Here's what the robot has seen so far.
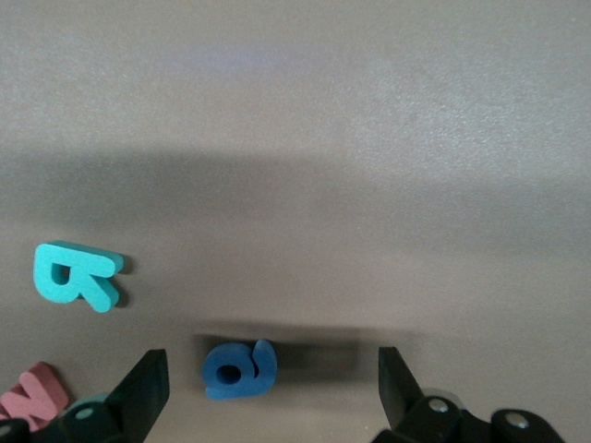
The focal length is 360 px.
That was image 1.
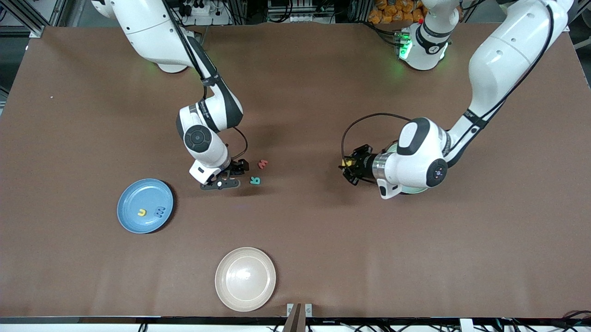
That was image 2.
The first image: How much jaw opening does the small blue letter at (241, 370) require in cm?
3
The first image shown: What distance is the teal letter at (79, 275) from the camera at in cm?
15
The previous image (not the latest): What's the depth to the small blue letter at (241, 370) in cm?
16
